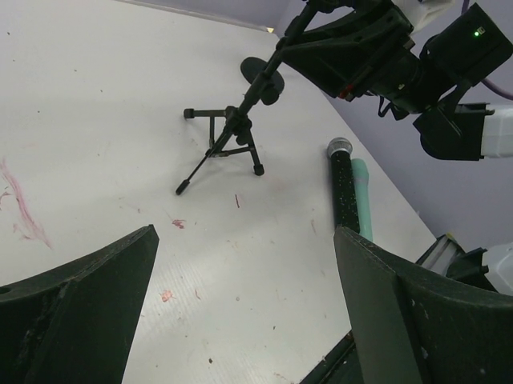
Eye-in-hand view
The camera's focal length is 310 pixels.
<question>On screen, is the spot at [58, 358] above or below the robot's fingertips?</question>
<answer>The spot at [58, 358] appears below the robot's fingertips in the 2D image.</answer>
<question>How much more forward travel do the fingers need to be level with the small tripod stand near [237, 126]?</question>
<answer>It's 25.3 centimetres.</answer>
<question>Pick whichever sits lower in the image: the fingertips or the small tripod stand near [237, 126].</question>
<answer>The fingertips are lower in the image.</answer>
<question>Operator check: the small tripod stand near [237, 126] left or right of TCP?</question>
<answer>Hmm, left.</answer>
